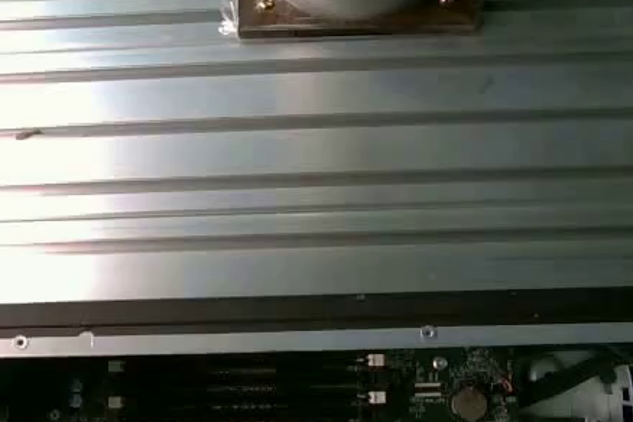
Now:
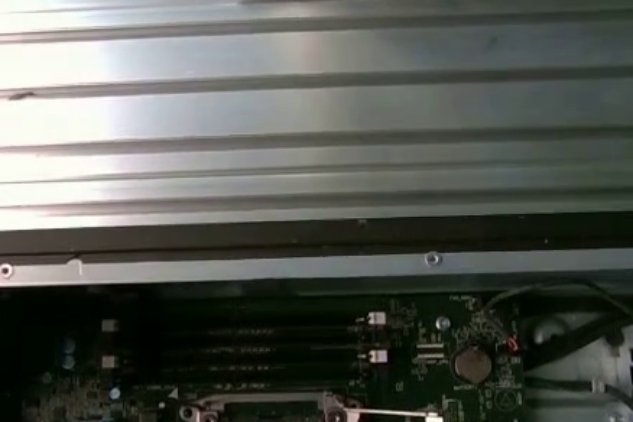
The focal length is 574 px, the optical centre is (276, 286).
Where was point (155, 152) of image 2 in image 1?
[159, 192]
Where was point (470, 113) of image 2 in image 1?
[467, 153]
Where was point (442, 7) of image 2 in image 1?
[440, 49]
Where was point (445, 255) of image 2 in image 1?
[440, 328]
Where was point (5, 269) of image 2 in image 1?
[20, 341]
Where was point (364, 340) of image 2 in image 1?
[364, 381]
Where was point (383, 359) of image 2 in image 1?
[382, 400]
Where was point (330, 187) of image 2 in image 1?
[330, 226]
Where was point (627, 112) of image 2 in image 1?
[621, 152]
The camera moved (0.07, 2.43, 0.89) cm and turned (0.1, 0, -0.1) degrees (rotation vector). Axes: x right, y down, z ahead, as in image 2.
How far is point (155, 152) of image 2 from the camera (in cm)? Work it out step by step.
In image 1: (159, 192)
Lens distortion: small
Without the rotation = (159, 192) rotated by (-0.1, 0, 0.1) degrees = (159, 193)
Parallax in y = 193 − 152 = 41 px
Pixels from centre = 193 − 286 = -93 px
Depth = (focal length × move down − pixels from centre × move ahead) / parallax = (574 × 2.43 − (-93) × 0.89) / 41 = (1394.82 − (-82.77)) / 41 = 1477.59 / 41 = 36.0 cm
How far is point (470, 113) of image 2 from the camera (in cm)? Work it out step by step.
In image 1: (467, 153)
Lens distortion: small
Without the rotation = (467, 153) rotated by (-0.1, 0, 0.1) degrees = (467, 154)
Parallax in y = 154 − 113 = 41 px
Pixels from centre = 154 − 286 = -132 px
Depth = (focal length × move down − pixels from centre × move ahead) / parallax = (574 × 2.43 − (-132) × 0.89) / 41 = (1394.82 − (-117.48)) / 41 = 1512.3 / 41 = 36.9 cm
